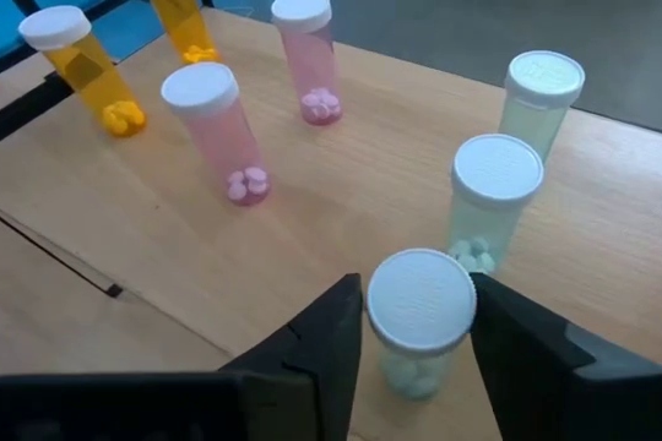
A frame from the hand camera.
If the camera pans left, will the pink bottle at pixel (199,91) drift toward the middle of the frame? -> Yes.
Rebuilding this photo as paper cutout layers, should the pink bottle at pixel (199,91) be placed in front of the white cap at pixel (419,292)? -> No.
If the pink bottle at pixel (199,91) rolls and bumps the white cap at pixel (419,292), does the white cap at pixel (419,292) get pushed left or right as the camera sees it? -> Right.
